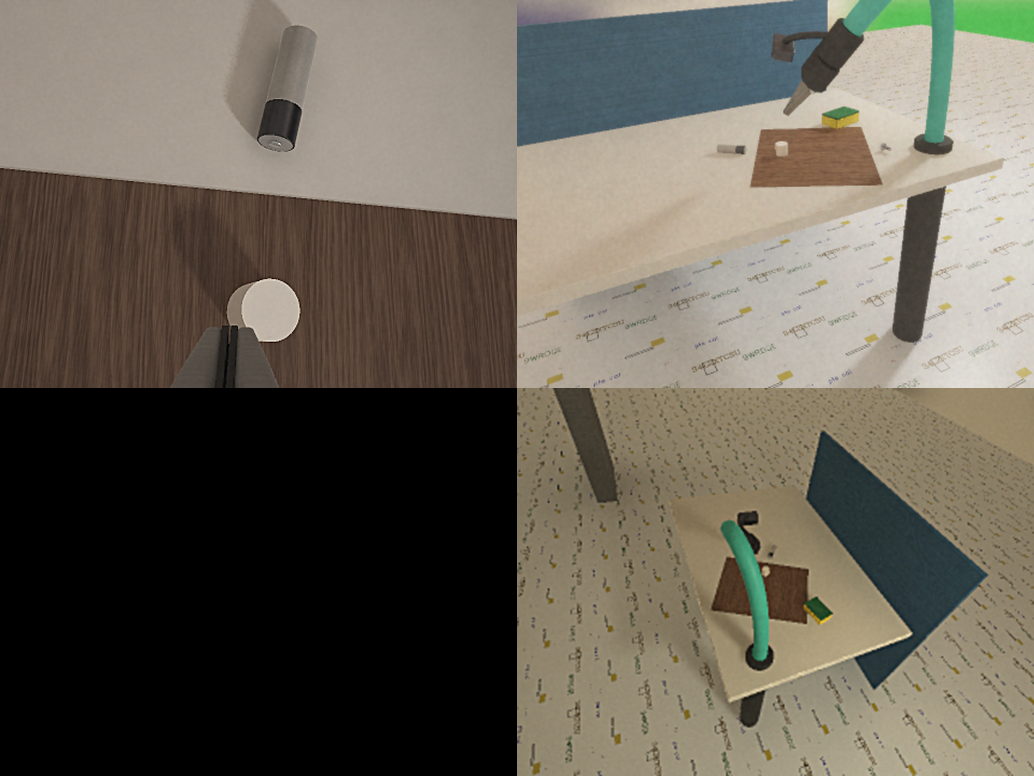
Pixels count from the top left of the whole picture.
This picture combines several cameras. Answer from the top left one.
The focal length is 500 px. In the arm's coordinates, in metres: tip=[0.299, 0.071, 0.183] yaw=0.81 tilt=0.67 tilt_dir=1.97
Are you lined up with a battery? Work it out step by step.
Battery: at (287, 90)
Spot straight below the gripper: (170, 337)
Gap right in the picture ≈ 0.055 m
Gap up in the picture ≈ 0.128 m
Picture right, in the arm's axes = (cos(yaw), sin(yaw)) = (cos(0.81), sin(0.81)) = (0.689, 0.724)
Picture up, in the arm's axes = (-sin(yaw), cos(yaw)) = (-0.724, 0.689)
Move = gap right * picture right + gap up * picture up = 0.055 * (0.689, 0.724) + 0.128 * (-0.724, 0.689) = (-0.055, 0.128) m
New position = tip + move = (0.299, 0.071) + (-0.055, 0.128) = (0.244, 0.199) m
Distance to move = sqrt((-0.055)^2 + 0.128^2) = 0.139 m
Lined up (within 0.02 m)? 0.139 >= 0.02, so no
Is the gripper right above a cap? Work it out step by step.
Cap: at (265, 309)
Spot straight below the gripper: (170, 337)
Gap right in the picture ≈ 0.038 m
Gap up in the picture ≈ 0.012 m
Picture right, in the arm's axes = (cos(yaw), sin(yaw)) = (cos(0.81), sin(0.81)) = (0.689, 0.724)
Picture up, in the arm's axes = (-sin(yaw), cos(yaw)) = (-0.724, 0.689)
Move = gap right * picture right + gap up * picture up = 0.038 * (0.689, 0.724) + 0.012 * (-0.724, 0.689) = (0.017, 0.036) m
New position = tip + move = (0.299, 0.071) + (0.017, 0.036) = (0.316, 0.107) m
Distance to move = sqrt(0.017^2 + 0.036^2) = 0.040 m
Lined up (within 0.02 m)? 0.040 >= 0.02, so no
